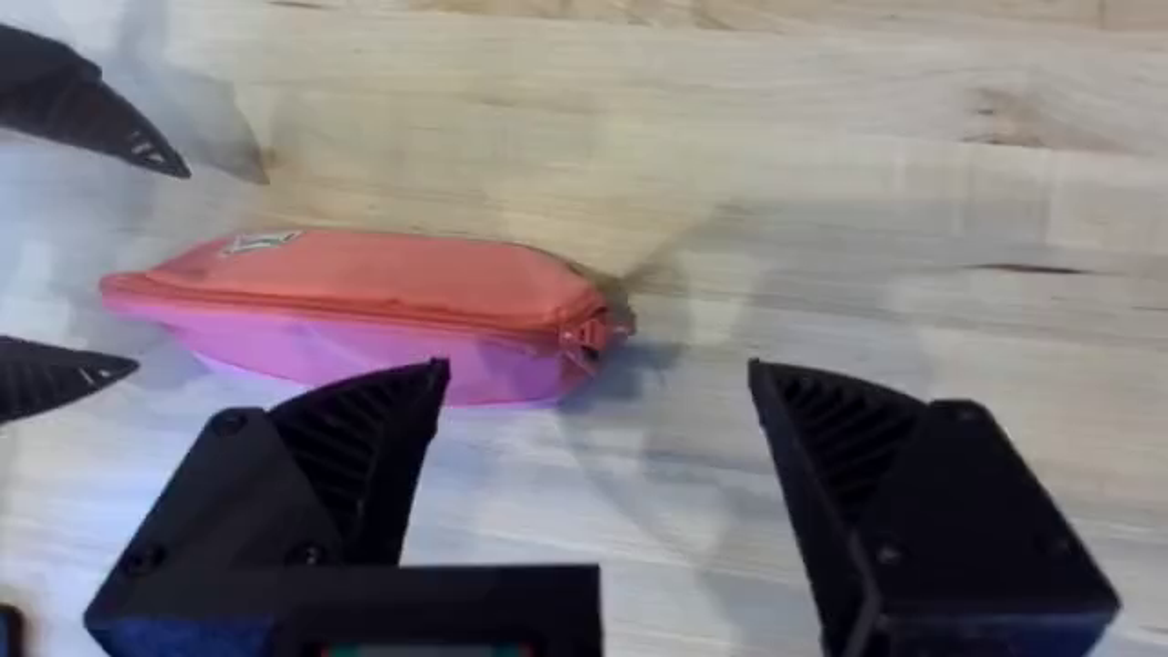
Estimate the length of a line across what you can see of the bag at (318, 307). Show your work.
Real size: about 25.7 cm
Edges: (101, 287), (624, 337)
Size in pixels = sqrt((624 - 101)^2 + (337 - 287)^2) = 525 px
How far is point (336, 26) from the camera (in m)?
0.363
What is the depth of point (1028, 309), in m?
0.329
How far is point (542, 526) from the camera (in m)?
0.372
